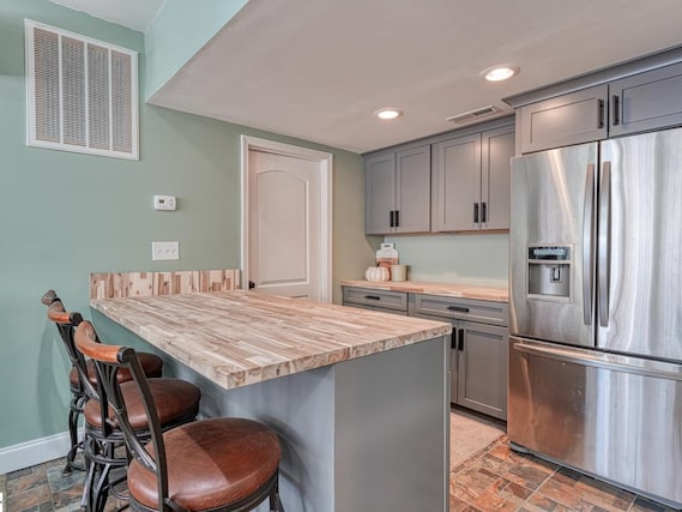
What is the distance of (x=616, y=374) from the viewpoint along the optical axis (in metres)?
1.94

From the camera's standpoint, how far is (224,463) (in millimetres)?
1017

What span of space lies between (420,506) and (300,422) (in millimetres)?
577

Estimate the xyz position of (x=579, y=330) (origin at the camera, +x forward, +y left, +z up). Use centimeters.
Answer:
(207, -128, -40)

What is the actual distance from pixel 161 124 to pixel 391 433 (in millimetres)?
2374

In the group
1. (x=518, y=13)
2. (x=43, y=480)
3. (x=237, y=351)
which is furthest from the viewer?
(x=43, y=480)

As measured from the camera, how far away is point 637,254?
1.89 meters

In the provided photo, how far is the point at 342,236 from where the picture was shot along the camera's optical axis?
3.65 meters

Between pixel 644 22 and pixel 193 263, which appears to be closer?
pixel 644 22

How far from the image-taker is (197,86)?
2.19m

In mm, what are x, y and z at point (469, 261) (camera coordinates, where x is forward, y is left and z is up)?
(3344, -1127, -52)

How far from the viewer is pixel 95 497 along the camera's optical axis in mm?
1372

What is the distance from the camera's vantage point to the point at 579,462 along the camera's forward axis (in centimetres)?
207

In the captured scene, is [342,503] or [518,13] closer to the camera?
[342,503]

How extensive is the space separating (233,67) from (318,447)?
185cm

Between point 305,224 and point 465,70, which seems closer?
point 465,70

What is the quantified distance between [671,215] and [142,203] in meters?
2.91

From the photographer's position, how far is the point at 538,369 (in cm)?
222

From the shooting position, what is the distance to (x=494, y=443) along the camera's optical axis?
2444 millimetres

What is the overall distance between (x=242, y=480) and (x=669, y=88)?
2.45 m

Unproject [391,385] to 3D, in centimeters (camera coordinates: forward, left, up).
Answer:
(124, -16, -43)

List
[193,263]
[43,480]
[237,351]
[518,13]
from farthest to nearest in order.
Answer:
[193,263], [43,480], [518,13], [237,351]

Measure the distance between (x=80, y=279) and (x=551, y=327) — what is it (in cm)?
276
